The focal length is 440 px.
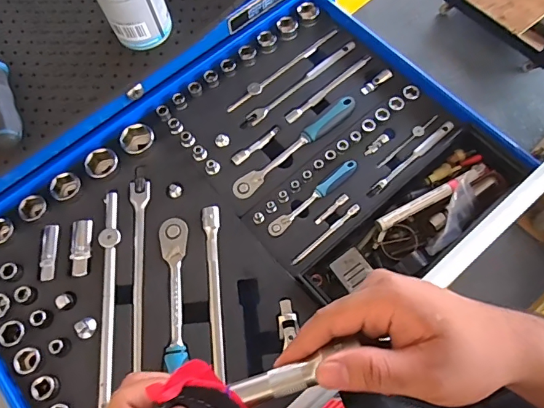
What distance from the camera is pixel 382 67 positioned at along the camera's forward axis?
0.583 meters

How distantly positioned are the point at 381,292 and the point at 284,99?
1.228 feet

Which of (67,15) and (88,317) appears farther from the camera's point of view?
(67,15)

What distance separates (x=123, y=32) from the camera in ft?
1.636

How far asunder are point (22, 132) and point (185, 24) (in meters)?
0.221

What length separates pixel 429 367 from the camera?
0.235 meters

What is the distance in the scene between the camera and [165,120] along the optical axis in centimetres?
57.0

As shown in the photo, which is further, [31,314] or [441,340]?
[31,314]

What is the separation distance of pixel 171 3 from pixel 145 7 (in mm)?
77

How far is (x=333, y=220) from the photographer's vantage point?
1.669 feet

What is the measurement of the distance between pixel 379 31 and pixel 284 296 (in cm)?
164.4

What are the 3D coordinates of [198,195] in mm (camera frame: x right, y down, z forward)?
(-89, -11, 534)

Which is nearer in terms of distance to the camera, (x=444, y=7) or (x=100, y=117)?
(x=100, y=117)

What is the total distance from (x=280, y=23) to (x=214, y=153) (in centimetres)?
21.5

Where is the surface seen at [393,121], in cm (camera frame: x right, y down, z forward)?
(15.0, -10.2, 54.9)

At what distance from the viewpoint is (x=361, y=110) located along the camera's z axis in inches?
22.00

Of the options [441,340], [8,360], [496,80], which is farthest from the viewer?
[496,80]

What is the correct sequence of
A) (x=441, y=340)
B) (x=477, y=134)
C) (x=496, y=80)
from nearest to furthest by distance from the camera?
1. (x=441, y=340)
2. (x=477, y=134)
3. (x=496, y=80)

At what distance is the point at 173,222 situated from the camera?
519 millimetres

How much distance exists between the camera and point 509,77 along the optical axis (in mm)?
1647

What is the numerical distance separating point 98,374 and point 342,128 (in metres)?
0.390

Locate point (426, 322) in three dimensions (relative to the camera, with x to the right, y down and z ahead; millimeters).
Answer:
(86, 66, 245)

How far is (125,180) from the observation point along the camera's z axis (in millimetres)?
545
